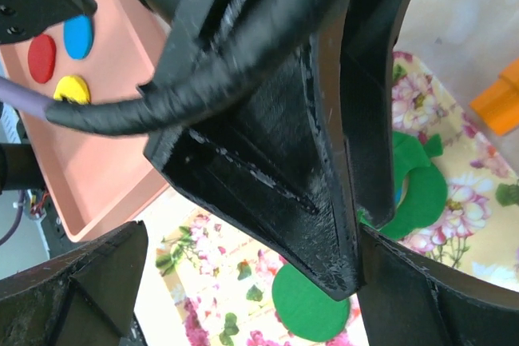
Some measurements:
Input: To get the neat round green wrapper seen at x=313, y=315 closer to the gripper, should someone slide it left or right in the camera image? Format: JSON
Output: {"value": "left"}
Input: Gripper's leading side when heading for the neat round green wrapper seen at x=313, y=315, camera view: right or left? Format: JSON
Output: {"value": "right"}
